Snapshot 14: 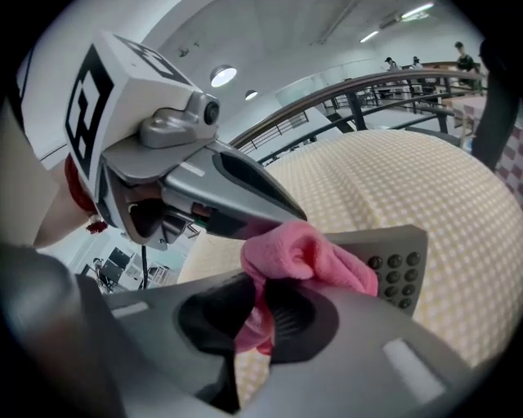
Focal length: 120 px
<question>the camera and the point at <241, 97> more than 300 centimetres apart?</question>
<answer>Yes.</answer>
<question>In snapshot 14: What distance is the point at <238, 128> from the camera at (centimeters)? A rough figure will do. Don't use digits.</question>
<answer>Five hundred forty-eight centimetres.</answer>
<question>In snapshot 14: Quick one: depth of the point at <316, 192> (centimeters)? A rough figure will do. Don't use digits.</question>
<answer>Thirty centimetres.</answer>
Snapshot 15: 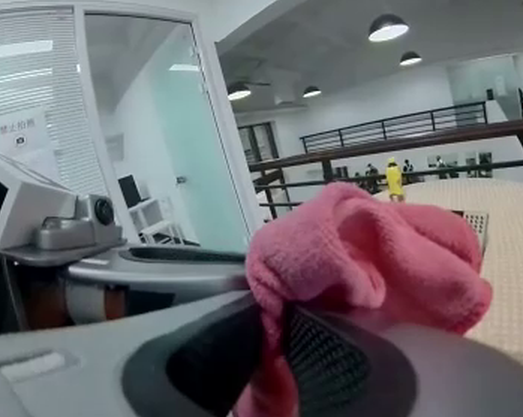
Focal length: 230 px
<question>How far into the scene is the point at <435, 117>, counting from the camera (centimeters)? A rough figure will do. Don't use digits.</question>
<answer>Five hundred thirty-two centimetres.</answer>
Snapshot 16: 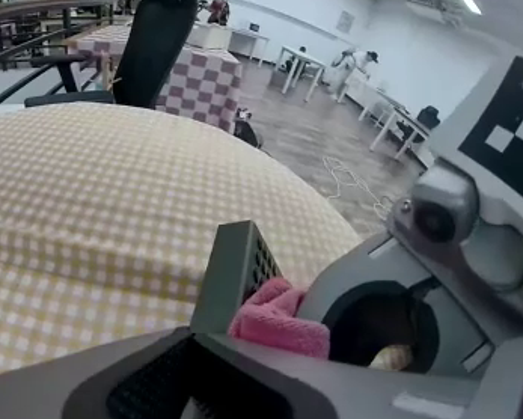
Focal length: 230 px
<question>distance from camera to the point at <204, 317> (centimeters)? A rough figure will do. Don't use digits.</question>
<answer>Twelve centimetres.</answer>
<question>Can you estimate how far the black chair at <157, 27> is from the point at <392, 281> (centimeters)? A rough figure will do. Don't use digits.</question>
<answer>Ninety-six centimetres.</answer>
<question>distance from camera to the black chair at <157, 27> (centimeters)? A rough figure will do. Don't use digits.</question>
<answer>Sixty-four centimetres.</answer>
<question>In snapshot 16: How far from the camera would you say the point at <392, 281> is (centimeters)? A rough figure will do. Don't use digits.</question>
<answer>Ten centimetres.</answer>
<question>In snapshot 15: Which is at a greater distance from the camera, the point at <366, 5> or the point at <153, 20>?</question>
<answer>The point at <366, 5>.</answer>
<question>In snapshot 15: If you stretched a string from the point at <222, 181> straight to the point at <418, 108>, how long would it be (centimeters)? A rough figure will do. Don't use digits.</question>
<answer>Six hundred fifty centimetres.</answer>
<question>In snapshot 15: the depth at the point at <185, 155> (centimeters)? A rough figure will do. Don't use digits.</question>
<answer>Two hundred forty-three centimetres.</answer>
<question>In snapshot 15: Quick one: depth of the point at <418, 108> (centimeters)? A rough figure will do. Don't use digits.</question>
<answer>Five hundred thirty-eight centimetres.</answer>
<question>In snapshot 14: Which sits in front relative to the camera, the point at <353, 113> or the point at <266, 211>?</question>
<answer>The point at <266, 211>.</answer>
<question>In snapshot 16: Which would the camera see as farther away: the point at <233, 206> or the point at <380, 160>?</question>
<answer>The point at <380, 160>.</answer>
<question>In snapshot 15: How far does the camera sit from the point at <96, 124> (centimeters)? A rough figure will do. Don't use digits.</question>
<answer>One hundred twenty centimetres.</answer>
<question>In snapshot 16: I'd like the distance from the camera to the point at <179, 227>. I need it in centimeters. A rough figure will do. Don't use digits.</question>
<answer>Twenty-eight centimetres.</answer>
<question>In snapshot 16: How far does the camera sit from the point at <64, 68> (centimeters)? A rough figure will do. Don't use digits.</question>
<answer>Seventy-two centimetres.</answer>
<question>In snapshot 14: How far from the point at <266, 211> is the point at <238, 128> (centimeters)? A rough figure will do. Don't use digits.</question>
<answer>Six hundred eighty-seven centimetres.</answer>
